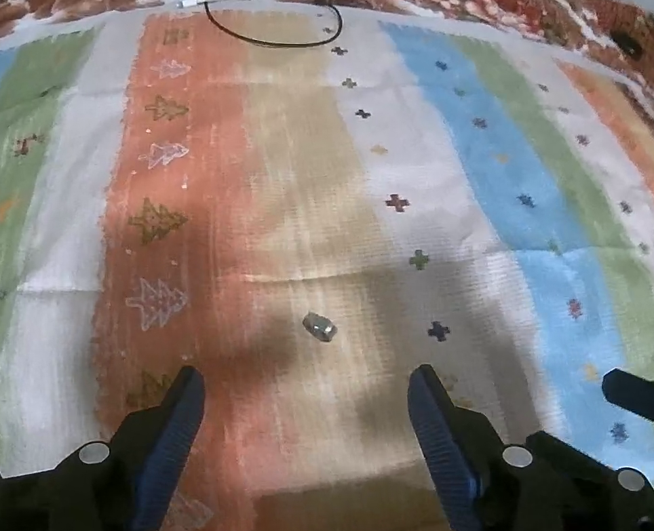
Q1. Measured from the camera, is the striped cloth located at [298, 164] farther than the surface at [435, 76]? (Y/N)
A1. N

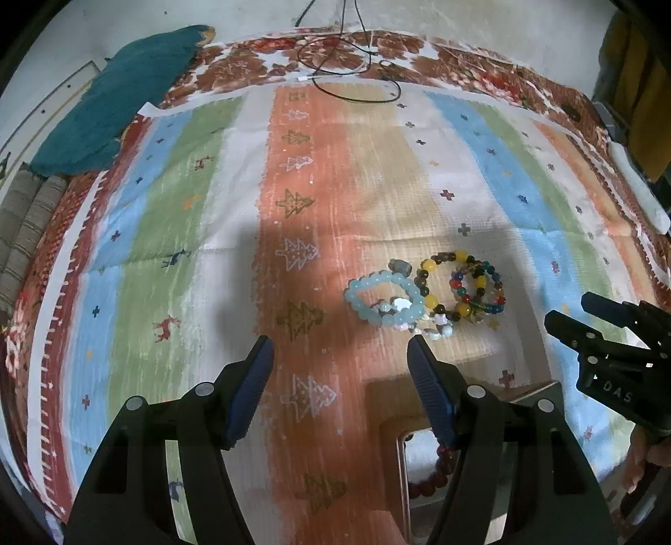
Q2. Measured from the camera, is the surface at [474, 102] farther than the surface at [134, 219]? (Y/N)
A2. Y

